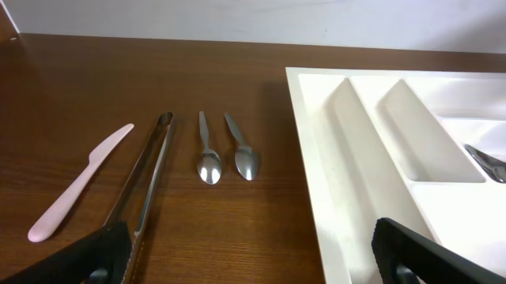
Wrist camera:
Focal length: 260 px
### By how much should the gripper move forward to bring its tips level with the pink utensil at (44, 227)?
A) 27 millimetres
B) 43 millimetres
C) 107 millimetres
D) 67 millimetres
C) 107 millimetres

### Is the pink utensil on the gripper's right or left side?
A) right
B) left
B) left

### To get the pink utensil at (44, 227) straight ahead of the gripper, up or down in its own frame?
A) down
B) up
A) down

